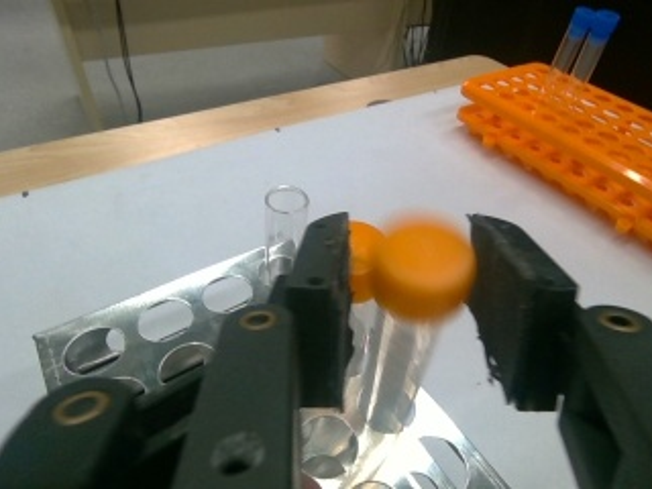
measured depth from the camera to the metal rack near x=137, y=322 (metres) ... 0.162
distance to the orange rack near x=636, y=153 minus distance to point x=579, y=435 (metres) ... 0.256
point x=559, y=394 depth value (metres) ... 0.078
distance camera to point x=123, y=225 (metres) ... 0.308
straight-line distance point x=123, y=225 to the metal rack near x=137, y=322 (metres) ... 0.166
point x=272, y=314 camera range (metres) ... 0.075
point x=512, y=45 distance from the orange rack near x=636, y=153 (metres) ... 1.114
